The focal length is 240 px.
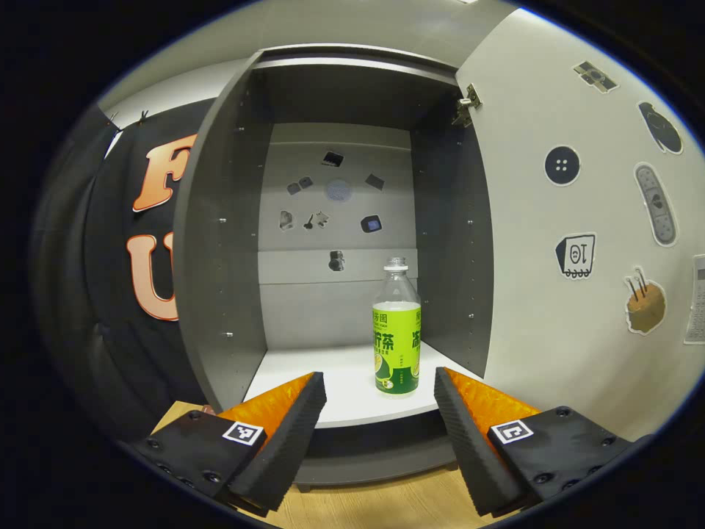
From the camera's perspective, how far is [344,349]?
19.99 inches

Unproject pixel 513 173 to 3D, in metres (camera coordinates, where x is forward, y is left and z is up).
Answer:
(0.222, -0.198, 0.133)

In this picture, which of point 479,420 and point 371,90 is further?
point 371,90

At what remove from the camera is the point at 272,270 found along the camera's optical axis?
0.50 m

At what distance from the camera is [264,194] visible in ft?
1.66

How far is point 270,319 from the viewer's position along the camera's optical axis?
0.50 meters

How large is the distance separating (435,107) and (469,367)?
24.44 inches

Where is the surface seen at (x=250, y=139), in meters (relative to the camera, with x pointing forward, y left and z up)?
(0.350, 0.196, 0.260)

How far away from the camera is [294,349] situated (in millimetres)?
506

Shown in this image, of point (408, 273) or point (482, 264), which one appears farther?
point (408, 273)

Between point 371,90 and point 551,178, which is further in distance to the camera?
point 371,90

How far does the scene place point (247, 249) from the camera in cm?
41.1

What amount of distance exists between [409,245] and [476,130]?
34.5 cm

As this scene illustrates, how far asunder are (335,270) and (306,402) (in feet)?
1.41

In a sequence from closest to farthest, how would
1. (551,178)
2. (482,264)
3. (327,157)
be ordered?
(551,178) → (482,264) → (327,157)

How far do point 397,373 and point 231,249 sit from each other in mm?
310

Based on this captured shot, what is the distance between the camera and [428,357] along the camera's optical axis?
42.3 centimetres

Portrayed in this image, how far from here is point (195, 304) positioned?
203mm

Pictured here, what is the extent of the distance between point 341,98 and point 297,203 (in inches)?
11.93

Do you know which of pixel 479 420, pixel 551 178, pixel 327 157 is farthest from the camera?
pixel 327 157

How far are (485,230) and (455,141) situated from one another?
0.21 metres

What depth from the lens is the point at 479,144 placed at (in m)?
0.28

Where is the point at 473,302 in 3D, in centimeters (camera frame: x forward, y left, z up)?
(33.5, -19.2, -6.9)
